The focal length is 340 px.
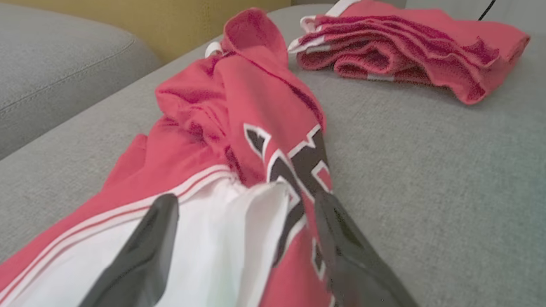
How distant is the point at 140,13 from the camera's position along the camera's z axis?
584mm

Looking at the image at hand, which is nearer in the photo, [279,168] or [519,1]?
[279,168]

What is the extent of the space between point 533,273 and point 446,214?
0.042 m

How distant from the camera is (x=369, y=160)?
204 mm

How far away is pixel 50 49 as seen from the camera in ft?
1.465

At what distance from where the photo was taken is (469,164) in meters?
0.204

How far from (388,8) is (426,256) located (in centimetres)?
26.5

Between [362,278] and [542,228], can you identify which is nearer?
[362,278]

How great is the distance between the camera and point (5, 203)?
0.187 m

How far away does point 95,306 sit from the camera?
63 mm

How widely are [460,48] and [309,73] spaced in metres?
0.108

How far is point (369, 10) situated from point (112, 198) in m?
0.279

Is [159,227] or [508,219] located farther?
[508,219]

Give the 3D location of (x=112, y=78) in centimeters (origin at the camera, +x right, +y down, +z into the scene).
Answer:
(-22.5, -10.6, 47.3)

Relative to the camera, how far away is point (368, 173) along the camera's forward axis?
0.639 ft

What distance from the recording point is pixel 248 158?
5.83 inches

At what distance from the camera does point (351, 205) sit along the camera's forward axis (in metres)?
0.176

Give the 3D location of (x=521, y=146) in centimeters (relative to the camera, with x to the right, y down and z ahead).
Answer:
(15.3, -0.4, 22.1)

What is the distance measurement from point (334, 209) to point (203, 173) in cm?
7.9

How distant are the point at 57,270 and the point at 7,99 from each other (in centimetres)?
35.3

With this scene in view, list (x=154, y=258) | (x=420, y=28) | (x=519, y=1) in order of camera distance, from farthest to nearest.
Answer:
(x=519, y=1), (x=420, y=28), (x=154, y=258)

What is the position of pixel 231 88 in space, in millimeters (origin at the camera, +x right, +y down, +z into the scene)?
(-22, -34, 181)

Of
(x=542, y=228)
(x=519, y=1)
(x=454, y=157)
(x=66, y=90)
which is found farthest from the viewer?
(x=519, y=1)
